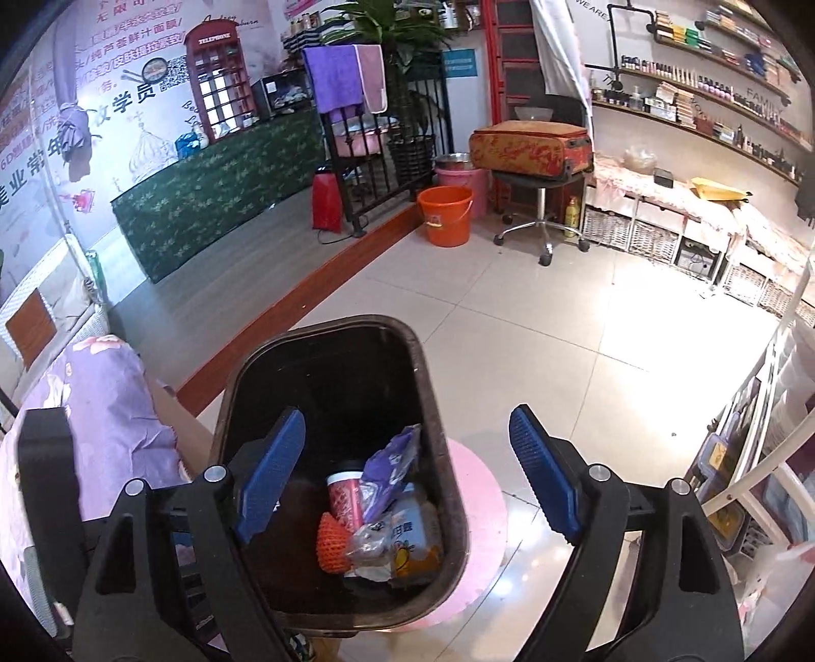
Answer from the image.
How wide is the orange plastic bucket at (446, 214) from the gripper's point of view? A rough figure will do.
roughly 246 millimeters
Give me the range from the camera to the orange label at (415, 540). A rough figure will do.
roughly 299 millimeters
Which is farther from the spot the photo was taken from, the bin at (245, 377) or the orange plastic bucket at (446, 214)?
the orange plastic bucket
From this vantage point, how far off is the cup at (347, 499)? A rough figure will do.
roughly 401 millimeters
